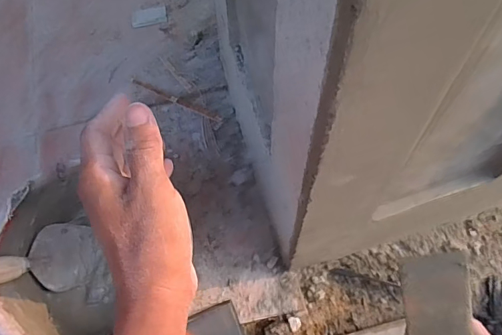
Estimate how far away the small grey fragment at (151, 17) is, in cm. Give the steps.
Opposite edges: (131, 20), (167, 13)
Physical size ≈ 7.2 cm
Apparent size = √((167 - 131)² + (20 - 13)²) = 37 px
Focal length ≈ 440 px
Depth = focal length × physical size / apparent size = 440 × 7.2 / 37 = 85.6 cm
